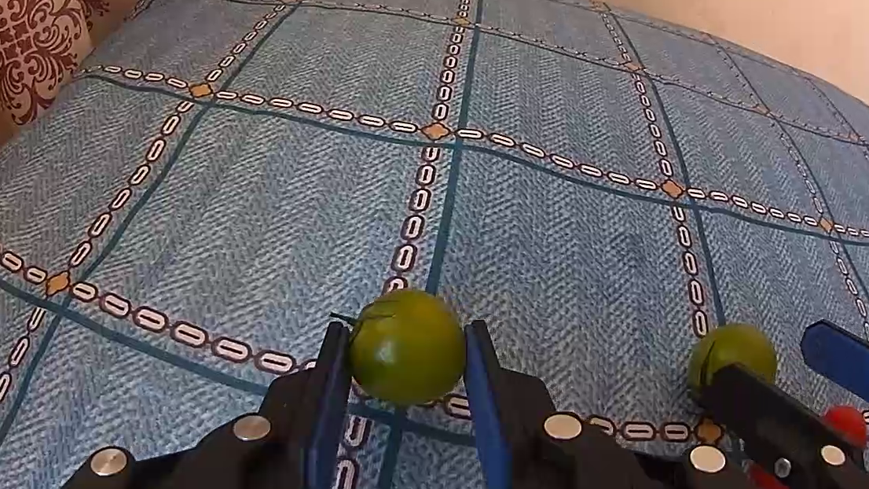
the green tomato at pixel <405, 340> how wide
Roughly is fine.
3 cm
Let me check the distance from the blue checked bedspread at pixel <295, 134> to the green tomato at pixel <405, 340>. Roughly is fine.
14 cm
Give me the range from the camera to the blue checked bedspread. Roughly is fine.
22 cm
